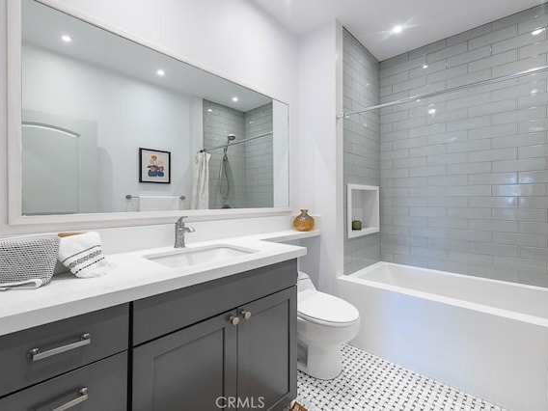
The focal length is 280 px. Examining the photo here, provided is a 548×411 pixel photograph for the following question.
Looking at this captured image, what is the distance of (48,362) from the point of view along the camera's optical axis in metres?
0.73

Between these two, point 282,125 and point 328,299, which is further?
point 282,125

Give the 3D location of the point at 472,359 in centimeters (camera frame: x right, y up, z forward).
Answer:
(121, -94, 170)

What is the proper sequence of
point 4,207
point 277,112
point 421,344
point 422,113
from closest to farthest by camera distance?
1. point 4,207
2. point 421,344
3. point 277,112
4. point 422,113

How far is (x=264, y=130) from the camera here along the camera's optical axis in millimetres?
2229

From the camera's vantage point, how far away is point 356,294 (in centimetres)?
222

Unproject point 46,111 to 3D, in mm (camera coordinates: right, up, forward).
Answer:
(-981, 406, 1198)

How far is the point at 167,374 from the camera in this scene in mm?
967

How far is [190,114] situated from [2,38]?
2.78ft

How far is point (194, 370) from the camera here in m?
1.04

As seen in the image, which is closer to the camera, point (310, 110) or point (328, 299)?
point (328, 299)

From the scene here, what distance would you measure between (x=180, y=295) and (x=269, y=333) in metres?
0.55

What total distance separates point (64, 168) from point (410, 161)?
2.85 meters

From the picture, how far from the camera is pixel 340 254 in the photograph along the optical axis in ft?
7.73

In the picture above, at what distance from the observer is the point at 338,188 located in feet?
7.66

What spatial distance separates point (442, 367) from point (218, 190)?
1.87 metres

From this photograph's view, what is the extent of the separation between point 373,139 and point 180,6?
2.13m

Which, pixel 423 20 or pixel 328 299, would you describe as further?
pixel 423 20

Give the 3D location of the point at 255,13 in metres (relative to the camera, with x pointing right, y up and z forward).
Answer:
(-0.15, 1.48, 2.15)

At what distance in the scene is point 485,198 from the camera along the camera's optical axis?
2.45 m

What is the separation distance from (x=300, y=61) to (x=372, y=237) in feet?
6.12

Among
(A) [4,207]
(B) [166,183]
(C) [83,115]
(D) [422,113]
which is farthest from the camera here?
(D) [422,113]

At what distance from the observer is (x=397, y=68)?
2.94 m
